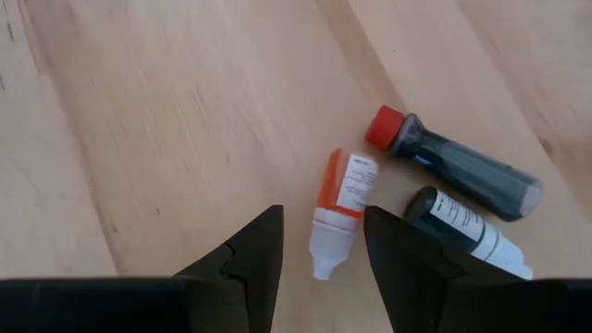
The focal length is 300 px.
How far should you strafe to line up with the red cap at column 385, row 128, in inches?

0.9 inches right

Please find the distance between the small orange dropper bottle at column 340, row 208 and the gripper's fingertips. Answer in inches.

0.3 inches

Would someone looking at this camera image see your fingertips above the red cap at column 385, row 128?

no

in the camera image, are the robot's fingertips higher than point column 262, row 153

no

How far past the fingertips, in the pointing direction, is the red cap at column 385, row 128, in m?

0.016 meters

